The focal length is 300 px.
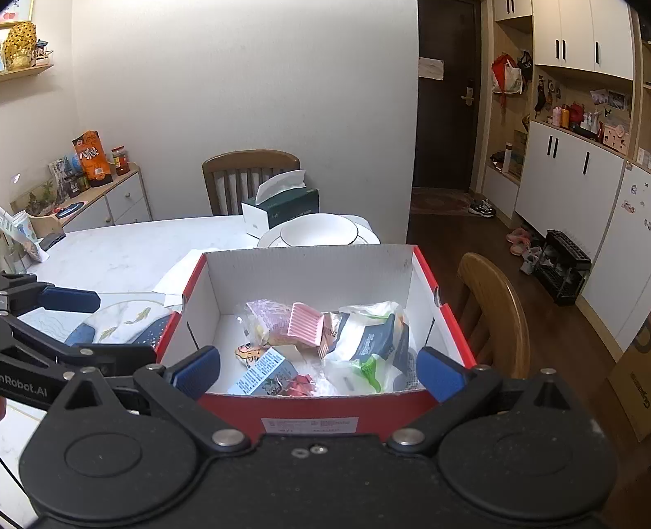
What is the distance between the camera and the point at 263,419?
0.22 m

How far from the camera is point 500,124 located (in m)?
2.34

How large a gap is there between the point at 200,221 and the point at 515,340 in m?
0.69

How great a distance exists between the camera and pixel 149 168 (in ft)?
4.05

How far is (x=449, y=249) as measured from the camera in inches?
79.92

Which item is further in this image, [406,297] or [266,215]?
[266,215]

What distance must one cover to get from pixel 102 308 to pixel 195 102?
1.02 meters

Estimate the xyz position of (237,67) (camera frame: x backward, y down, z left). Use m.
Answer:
(-1.022, -0.811, 0.352)

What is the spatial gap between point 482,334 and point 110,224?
1313 millimetres

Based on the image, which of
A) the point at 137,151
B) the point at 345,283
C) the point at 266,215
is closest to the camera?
the point at 345,283

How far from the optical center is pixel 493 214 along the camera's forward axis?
8.143ft

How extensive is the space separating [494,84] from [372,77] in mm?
1922

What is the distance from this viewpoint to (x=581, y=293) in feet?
4.63

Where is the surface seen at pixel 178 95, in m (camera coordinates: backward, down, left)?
(-1.061, -0.738, 0.626)

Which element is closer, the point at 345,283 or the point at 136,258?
the point at 345,283

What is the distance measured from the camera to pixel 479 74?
88.63 inches

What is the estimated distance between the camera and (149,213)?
1349 millimetres

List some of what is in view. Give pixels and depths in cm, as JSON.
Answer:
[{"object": "box", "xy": [310, 407], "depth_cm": 20.7}]
